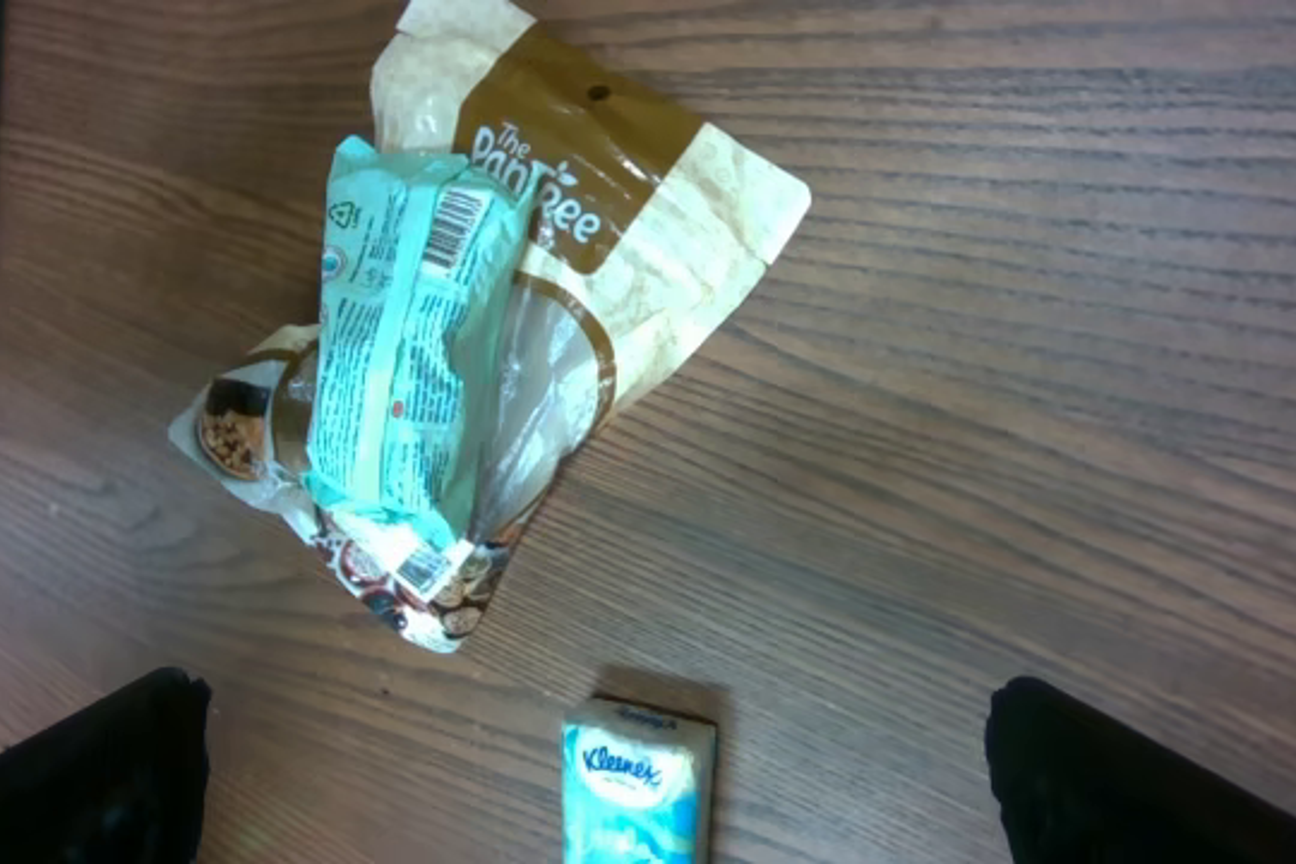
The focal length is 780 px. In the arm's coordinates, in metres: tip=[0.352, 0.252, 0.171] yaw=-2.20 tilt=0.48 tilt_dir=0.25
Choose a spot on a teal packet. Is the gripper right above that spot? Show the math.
Teal packet: pixel (423, 217)
Going straight down, the gripper lands at: (817, 470)
Offset right in the picture ≈ -0.115 m
Offset up in the picture ≈ 0.080 m
Picture right, in the arm's axes = (cos(yaw), sin(yaw)) = (cos(-2.20), sin(-2.20)) = (-0.589, -0.808)
Picture up, in the arm's axes = (-sin(yaw), cos(yaw)) = (0.808, -0.589)
Move = offset right · picture right + offset up · picture up = -0.115 · (-0.589, -0.808) + 0.080 · (0.808, -0.589) = (0.132, 0.046) m
New position = tip + move = (0.352, 0.252) + (0.132, 0.046) = (0.484, 0.298) m
Length of the move = √(0.132² + 0.046²) = 0.140 m
Lined up (within 0.02 m)? 0.140 ≥ 0.02, so no
